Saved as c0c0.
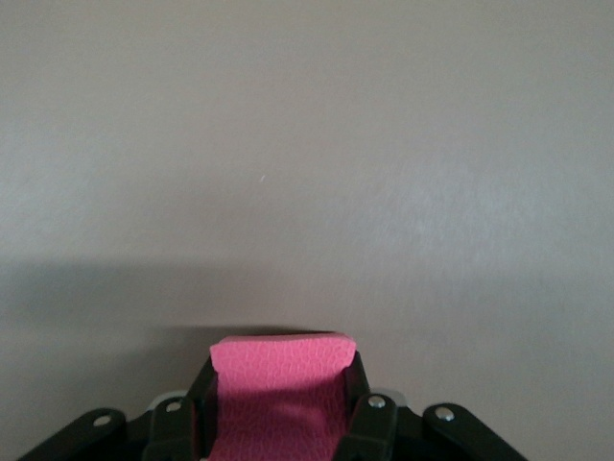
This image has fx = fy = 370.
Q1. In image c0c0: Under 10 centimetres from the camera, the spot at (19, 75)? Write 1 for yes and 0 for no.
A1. 0

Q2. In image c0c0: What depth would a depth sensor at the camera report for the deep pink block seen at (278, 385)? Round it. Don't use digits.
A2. fourteen centimetres

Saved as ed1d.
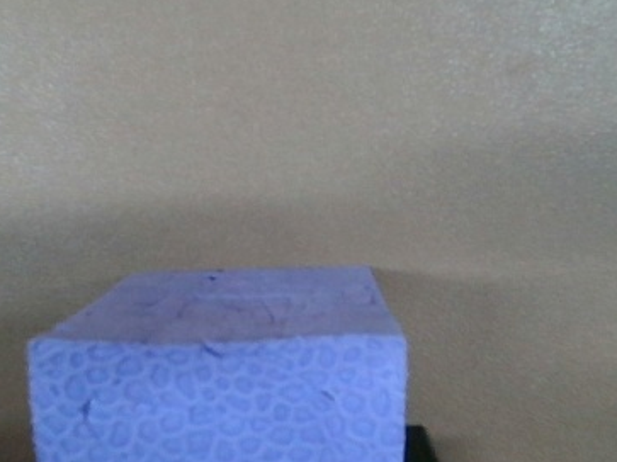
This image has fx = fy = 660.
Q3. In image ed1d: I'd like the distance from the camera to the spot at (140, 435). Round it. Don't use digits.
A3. ten centimetres

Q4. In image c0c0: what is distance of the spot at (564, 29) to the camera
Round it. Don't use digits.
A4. twenty-two centimetres

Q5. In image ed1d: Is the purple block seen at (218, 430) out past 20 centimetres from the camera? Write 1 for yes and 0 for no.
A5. 0

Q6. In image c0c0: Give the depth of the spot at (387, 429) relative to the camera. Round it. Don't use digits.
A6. ten centimetres

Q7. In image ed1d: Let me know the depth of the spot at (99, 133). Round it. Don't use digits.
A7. sixteen centimetres

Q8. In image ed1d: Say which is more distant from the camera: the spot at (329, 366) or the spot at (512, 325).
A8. the spot at (512, 325)

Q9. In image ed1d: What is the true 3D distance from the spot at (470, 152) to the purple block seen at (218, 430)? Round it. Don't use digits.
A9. nine centimetres

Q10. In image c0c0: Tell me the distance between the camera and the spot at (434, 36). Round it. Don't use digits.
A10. twenty-two centimetres

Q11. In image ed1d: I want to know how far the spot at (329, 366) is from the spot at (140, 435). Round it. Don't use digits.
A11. three centimetres

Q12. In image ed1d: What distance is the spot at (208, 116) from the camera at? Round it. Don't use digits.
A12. sixteen centimetres

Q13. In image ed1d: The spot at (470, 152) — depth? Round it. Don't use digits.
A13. sixteen centimetres

